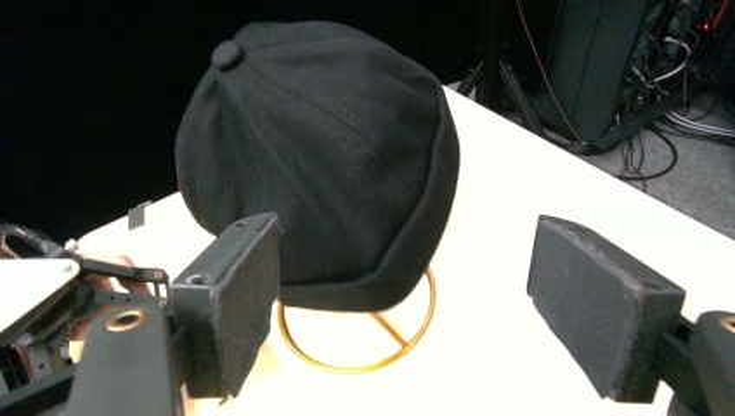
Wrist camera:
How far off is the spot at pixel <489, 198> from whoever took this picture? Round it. 44 cm
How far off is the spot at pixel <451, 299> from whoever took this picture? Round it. 36 cm
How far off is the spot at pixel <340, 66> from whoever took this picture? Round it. 18 cm
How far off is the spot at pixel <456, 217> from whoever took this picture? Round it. 43 cm
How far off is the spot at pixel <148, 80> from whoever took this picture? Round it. 99 cm
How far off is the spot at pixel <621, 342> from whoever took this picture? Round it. 7 cm
